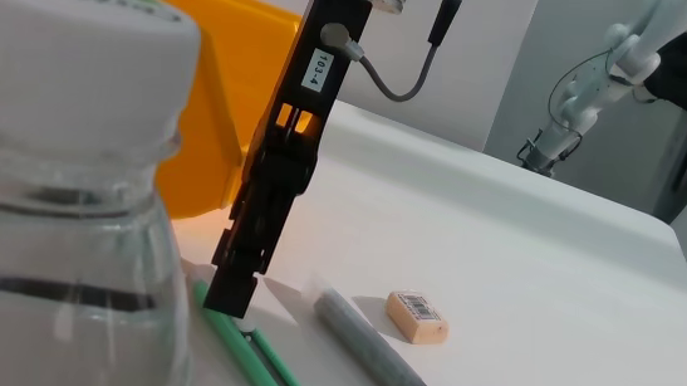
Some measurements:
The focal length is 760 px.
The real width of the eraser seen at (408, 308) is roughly 2 centimeters.
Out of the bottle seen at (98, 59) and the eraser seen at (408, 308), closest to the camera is the bottle.
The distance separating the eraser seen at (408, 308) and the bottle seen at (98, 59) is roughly 33 centimeters.
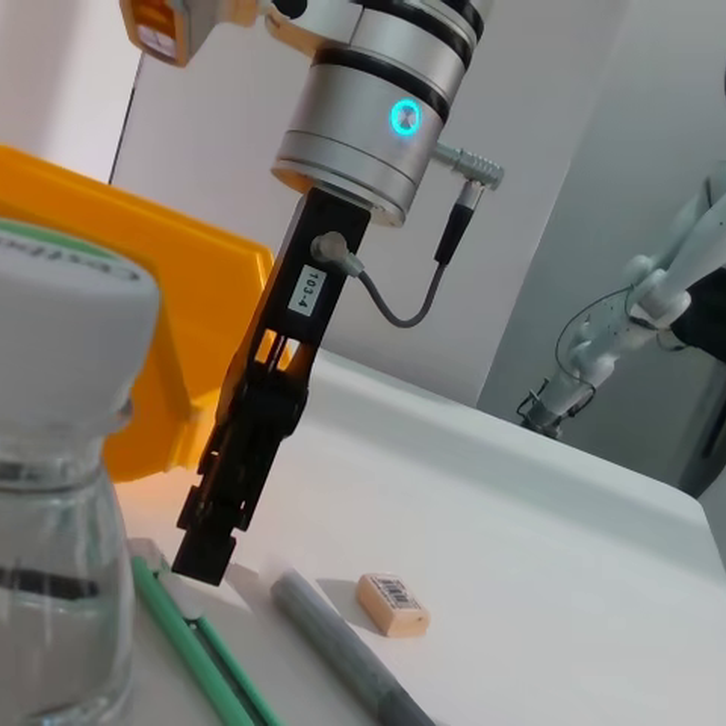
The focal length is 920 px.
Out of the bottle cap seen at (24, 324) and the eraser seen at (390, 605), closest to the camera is the bottle cap.
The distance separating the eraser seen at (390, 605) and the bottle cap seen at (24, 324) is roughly 33 centimeters.
